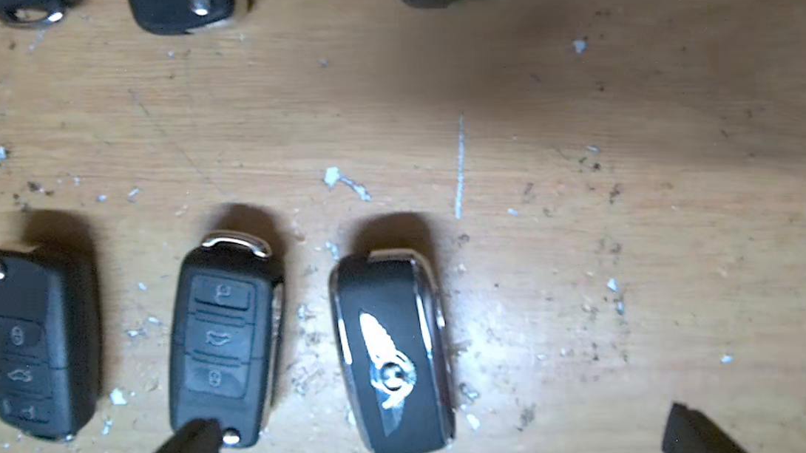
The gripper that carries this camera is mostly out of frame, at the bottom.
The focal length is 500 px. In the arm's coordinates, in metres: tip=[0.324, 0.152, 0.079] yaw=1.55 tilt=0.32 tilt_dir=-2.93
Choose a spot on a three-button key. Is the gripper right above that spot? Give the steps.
Three-button key: at (221, 335)
Going straight down, the gripper lands at: (450, 287)
Offset right in the picture ≈ -0.071 m
Offset up in the picture ≈ -0.011 m
Picture right, in the arm's axes = (cos(yaw), sin(yaw)) = (cos(1.55), sin(1.55)) = (0.021, 1.000)
Picture up, in the arm's axes = (-sin(yaw), cos(yaw)) = (-1.000, 0.021)
Move = offset right · picture right + offset up · picture up = -0.071 · (0.021, 1.000) + (-0.011) · (-1.000, 0.021) = (0.010, -0.071) m
Target = tip + move = (0.324, 0.152) + (0.010, -0.071) = (0.334, 0.081) m
Distance to move = √(0.010² + (-0.071)²) = 0.072 m
Lined up (within 0.02 m)? 0.072 ≥ 0.02, so no
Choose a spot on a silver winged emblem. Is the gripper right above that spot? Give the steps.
Silver winged emblem: at (395, 357)
Going straight down, the gripper lands at: (450, 287)
Offset right in the picture ≈ -0.016 m
Offset up in the picture ≈ -0.014 m
Picture right, in the arm's axes = (cos(yaw), sin(yaw)) = (cos(1.55), sin(1.55)) = (0.021, 1.000)
Picture up, in the arm's axes = (-sin(yaw), cos(yaw)) = (-1.000, 0.021)
Move = offset right · picture right + offset up · picture up = -0.016 · (0.021, 1.000) + (-0.014) · (-1.000, 0.021) = (0.014, -0.016) m
Target = tip + move = (0.324, 0.152) + (0.014, -0.016) = (0.338, 0.136) m
Distance to move = √(0.014² + (-0.016)²) = 0.021 m
Lined up (within 0.02 m)? 0.021 ≥ 0.02, so no
